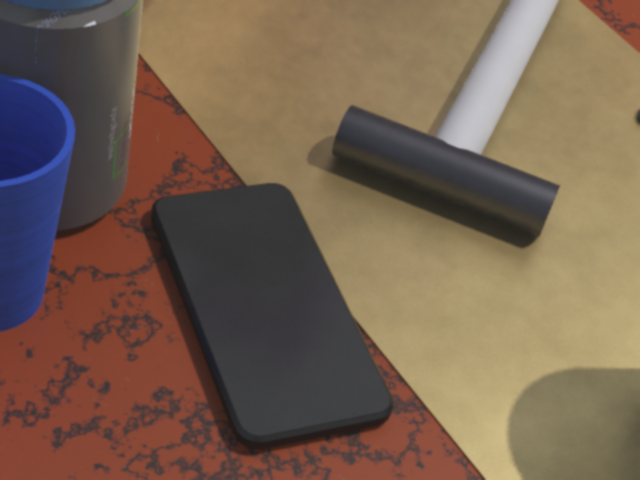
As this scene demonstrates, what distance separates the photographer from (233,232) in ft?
2.03

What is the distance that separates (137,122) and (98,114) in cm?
10.7

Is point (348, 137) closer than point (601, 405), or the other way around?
point (601, 405)

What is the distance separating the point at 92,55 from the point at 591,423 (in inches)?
10.33

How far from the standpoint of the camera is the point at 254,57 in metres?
0.73

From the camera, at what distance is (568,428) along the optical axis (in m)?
0.58

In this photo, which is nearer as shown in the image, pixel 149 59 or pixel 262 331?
pixel 262 331

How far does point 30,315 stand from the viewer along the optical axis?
0.57 metres

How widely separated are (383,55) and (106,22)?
0.799 feet

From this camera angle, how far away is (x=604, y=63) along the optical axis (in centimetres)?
77.7

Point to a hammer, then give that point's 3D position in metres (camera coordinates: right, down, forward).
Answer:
(464, 134), at (0.072, -0.052, 0.669)

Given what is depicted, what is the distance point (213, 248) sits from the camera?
609mm

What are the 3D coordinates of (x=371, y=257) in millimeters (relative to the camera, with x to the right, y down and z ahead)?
(24, 8, 634)

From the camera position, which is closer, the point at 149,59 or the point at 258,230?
the point at 258,230

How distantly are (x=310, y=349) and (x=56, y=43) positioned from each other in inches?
6.50

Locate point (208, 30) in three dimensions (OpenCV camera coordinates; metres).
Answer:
(-0.061, -0.114, 0.737)

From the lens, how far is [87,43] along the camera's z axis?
537 mm

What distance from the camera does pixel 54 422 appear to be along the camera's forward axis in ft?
1.77
